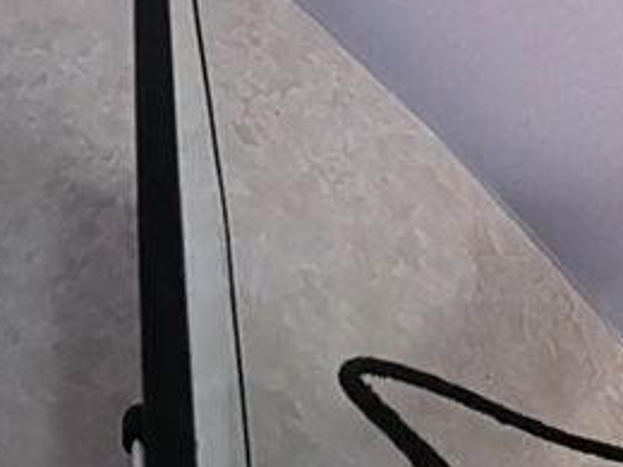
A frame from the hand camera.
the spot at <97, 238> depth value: 18 in
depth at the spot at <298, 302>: 20 in
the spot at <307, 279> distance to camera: 21 in
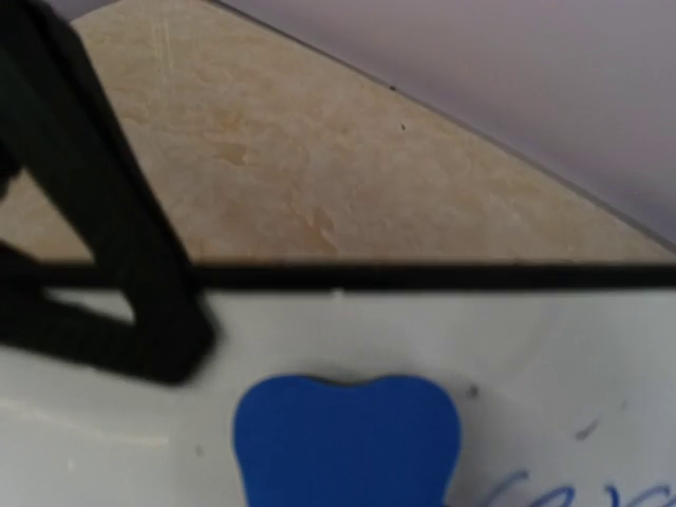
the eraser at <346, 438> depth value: 3 in
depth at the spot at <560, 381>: 4 in
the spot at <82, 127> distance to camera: 3 in
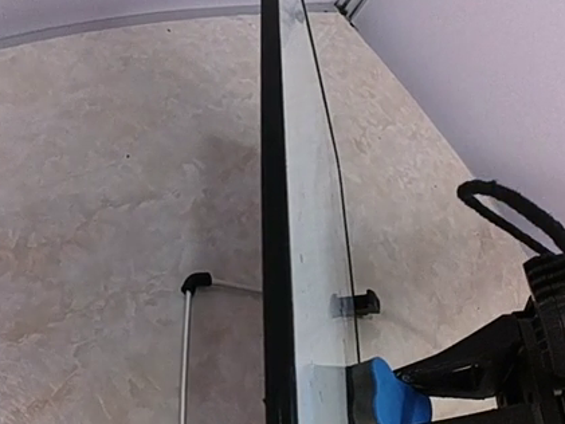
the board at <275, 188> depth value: 4 in
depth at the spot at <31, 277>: 12 in
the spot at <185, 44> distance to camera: 20 in
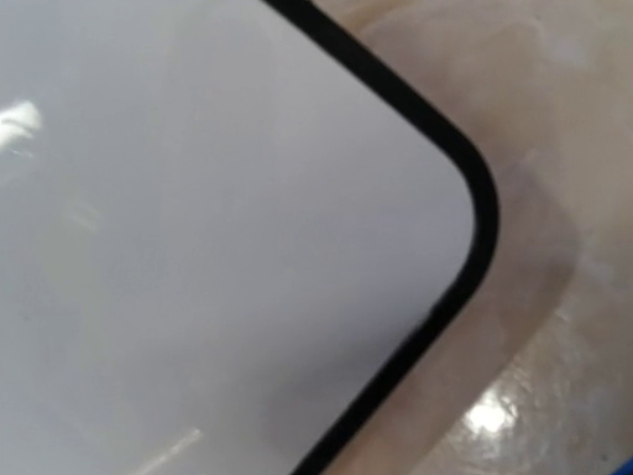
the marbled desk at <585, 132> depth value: 6 in
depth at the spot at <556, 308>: 6 in
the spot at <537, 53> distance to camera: 7 in
